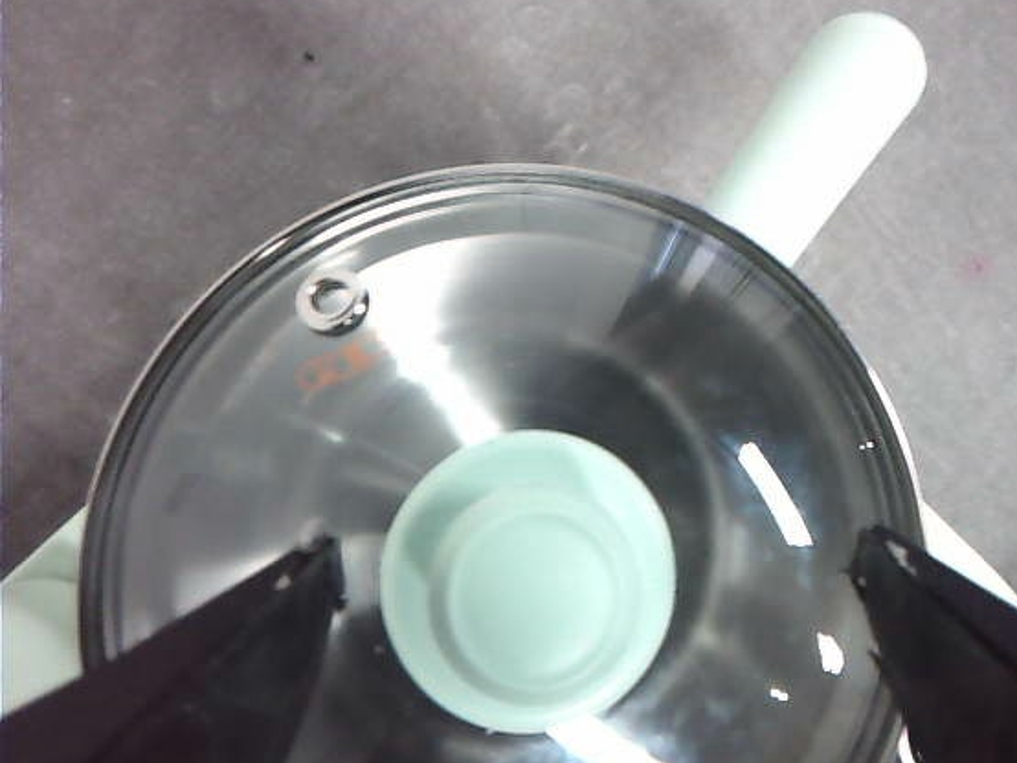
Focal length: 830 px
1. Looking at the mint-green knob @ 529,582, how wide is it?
About 5.0 cm.
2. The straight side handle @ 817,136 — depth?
About 20.2 cm.
